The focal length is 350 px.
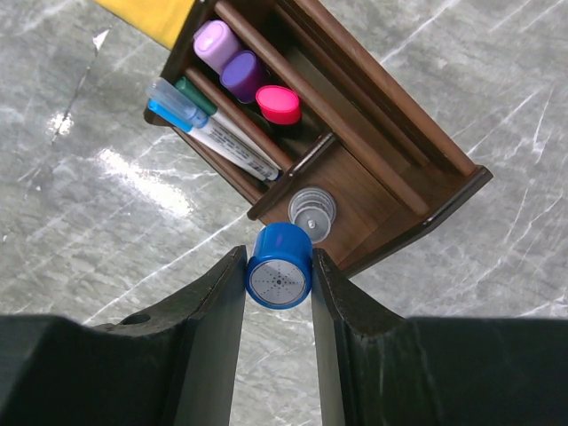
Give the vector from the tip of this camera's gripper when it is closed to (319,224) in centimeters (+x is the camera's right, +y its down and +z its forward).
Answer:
(2.2, -1.1, 4.8)

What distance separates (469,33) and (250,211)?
249 millimetres

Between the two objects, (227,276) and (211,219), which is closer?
(227,276)

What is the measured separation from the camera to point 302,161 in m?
0.22

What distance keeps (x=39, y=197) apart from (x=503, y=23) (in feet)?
1.55

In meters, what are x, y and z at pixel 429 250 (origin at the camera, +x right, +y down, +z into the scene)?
(0.138, 0.039, 0.345)

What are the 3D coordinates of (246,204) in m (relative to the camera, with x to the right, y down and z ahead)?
(-0.044, -0.006, 0.346)

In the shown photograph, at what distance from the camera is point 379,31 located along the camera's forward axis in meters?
0.31

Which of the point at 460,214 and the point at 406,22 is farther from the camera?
the point at 460,214

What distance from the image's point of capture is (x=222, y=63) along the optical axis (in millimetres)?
207

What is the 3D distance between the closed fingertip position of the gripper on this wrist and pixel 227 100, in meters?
0.12

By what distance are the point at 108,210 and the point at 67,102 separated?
112mm

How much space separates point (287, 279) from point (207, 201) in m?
0.26

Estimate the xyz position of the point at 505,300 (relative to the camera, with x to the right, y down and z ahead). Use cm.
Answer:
(21.8, 9.1, 35.1)

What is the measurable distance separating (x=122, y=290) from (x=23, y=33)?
0.877 ft

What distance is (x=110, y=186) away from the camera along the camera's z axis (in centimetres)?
35.1

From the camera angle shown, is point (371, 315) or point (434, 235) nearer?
point (371, 315)

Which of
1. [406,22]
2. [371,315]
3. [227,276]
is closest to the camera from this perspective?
[371,315]

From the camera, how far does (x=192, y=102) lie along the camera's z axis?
22.8 cm

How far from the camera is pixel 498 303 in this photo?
35.2 centimetres

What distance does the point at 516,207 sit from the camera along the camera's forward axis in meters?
0.33

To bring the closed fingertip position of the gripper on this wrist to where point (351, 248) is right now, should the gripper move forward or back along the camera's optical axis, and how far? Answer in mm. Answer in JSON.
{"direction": "forward", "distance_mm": 109}

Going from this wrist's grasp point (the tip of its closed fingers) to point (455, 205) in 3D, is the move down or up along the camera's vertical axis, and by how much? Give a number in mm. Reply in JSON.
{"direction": "up", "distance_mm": 22}

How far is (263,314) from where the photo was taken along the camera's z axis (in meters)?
0.09

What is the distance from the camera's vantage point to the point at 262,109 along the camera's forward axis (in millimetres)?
215

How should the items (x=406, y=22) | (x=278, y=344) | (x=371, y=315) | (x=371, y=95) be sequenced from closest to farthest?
(x=278, y=344)
(x=371, y=315)
(x=371, y=95)
(x=406, y=22)

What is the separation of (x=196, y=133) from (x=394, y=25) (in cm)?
20.2
